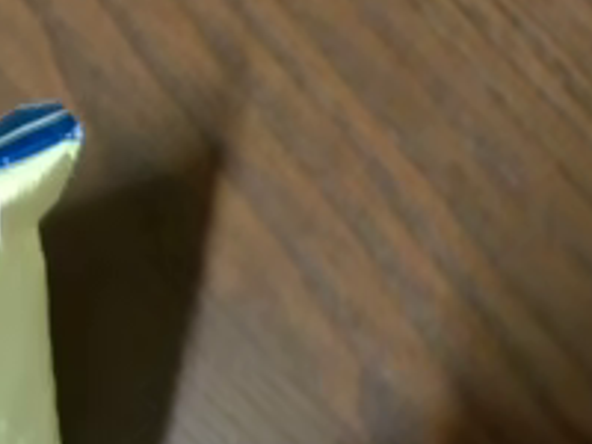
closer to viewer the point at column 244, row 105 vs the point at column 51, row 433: The point at column 51, row 433
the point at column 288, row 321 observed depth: 0.214 m
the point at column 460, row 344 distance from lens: 0.211 m
